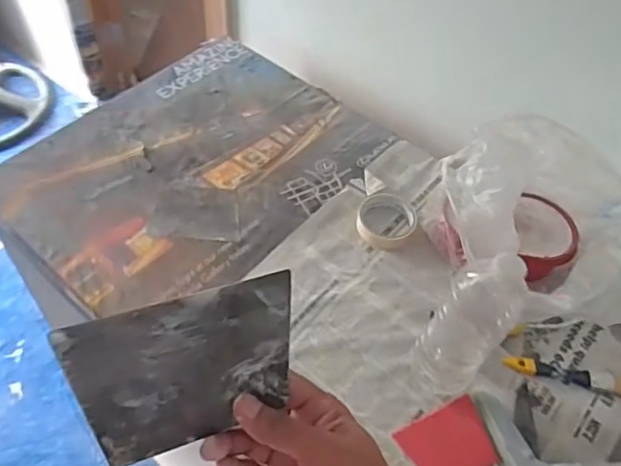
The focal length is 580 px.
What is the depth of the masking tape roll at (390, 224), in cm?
89.5
